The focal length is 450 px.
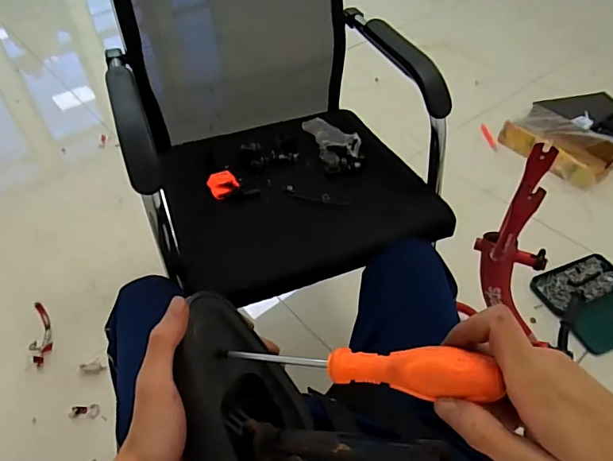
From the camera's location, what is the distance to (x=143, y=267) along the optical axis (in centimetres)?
128.4

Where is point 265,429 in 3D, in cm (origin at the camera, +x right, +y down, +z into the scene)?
(-3.2, 15.5, 35.2)

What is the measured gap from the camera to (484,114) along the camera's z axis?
187.7 cm

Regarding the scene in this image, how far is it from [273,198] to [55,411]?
723 millimetres

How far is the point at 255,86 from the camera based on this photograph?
4.859 feet

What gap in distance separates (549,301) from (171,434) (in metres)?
1.104

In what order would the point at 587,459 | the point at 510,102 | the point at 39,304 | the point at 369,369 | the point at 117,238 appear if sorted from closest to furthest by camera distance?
the point at 587,459
the point at 369,369
the point at 39,304
the point at 117,238
the point at 510,102

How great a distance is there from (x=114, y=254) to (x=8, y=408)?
0.449m

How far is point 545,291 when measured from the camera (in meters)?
1.184

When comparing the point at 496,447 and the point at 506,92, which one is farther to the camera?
the point at 506,92

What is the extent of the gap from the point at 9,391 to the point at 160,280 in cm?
61.4

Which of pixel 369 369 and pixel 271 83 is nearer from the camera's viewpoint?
pixel 369 369

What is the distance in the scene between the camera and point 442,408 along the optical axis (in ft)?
0.845

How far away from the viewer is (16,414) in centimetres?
101.2

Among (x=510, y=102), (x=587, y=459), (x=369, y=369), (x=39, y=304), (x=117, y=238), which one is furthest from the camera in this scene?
(x=510, y=102)

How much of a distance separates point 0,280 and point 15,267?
4.9 centimetres

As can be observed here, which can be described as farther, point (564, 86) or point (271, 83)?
point (564, 86)

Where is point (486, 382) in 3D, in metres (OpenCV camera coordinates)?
(0.099, 0.084, 0.250)

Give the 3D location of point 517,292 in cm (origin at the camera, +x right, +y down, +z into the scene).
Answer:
(56.2, 16.4, 120.7)

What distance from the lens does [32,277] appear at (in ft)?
4.112

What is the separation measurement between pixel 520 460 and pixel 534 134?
152.3cm

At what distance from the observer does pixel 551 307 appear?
1142mm

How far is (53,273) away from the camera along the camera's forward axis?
125.8cm
